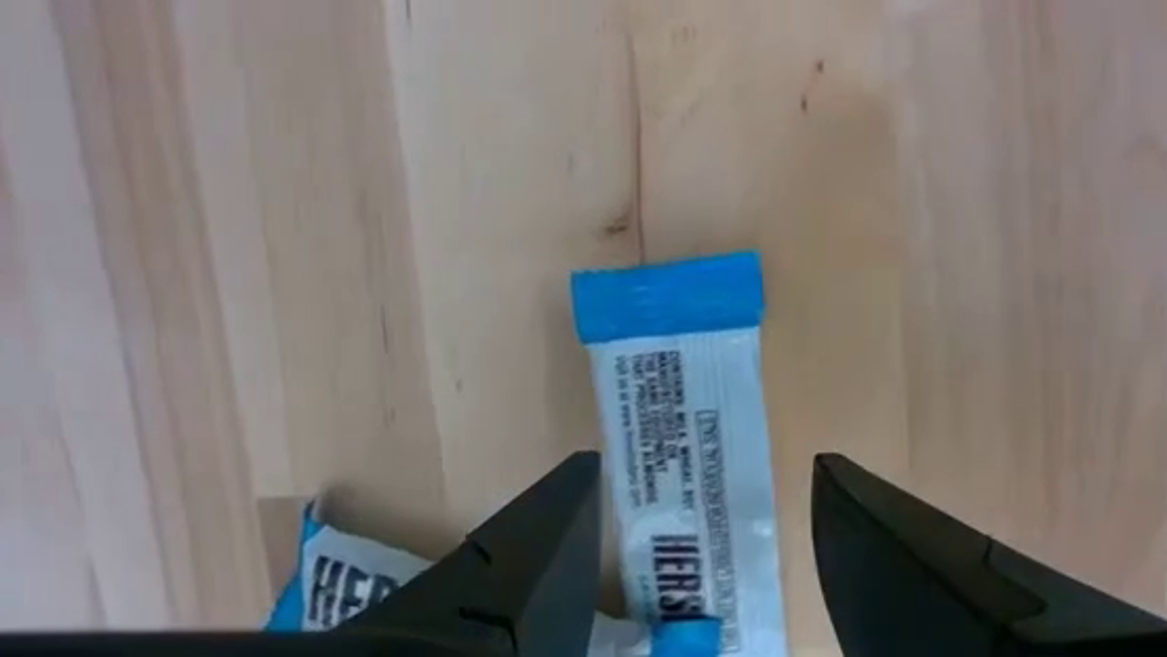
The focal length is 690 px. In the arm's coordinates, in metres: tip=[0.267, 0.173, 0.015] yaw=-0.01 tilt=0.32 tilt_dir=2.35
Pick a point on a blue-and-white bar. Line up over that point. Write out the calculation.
Blue-and-white bar: pixel (683, 474)
Spot straight below the gripper: (733, 472)
Gap right in the picture ≈ -0.009 m
Gap up in the picture ≈ -0.001 m
Picture right, in the arm's axes = (cos(yaw), sin(yaw)) = (cos(-0.01), sin(-0.01)) = (1.000, -0.010)
Picture up, in the arm's axes = (-sin(yaw), cos(yaw)) = (0.010, 1.000)
Move = gap right × picture right + gap up × picture up = -0.009 × (1.000, -0.010) + (-0.001) × (0.010, 1.000) = (-0.009, -0.001) m
Goal = tip + move = (0.267, 0.173) + (-0.009, -0.001) = (0.258, 0.172) m
Length of the move = √((-0.009)² + (-0.001)²) = 0.009 m
Already lined up (within 0.02 m)? 0.009 < 0.02, so yes
